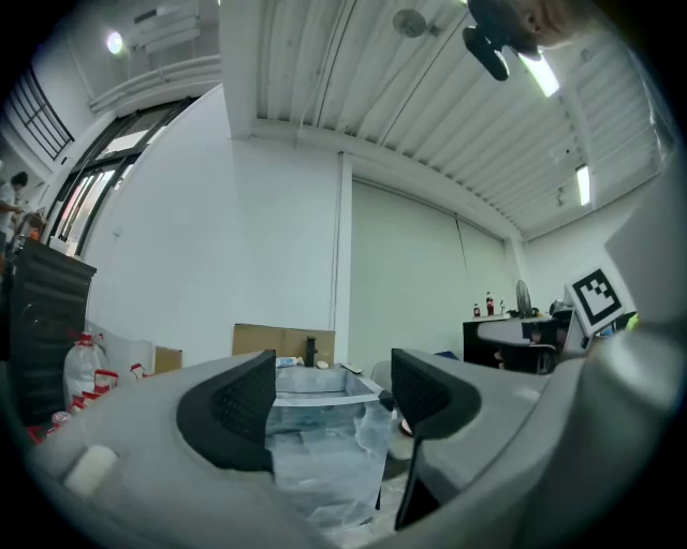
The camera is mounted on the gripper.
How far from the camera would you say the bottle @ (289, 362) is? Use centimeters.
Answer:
That's 76.9 centimeters.
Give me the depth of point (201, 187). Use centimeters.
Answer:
It's about 99.1 centimeters away.
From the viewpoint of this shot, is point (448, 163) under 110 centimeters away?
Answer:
no
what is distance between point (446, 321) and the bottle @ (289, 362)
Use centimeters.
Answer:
About 163.5 centimeters apart.
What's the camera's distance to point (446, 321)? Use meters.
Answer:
It's 1.575 meters away.
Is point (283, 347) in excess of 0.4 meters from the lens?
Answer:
yes
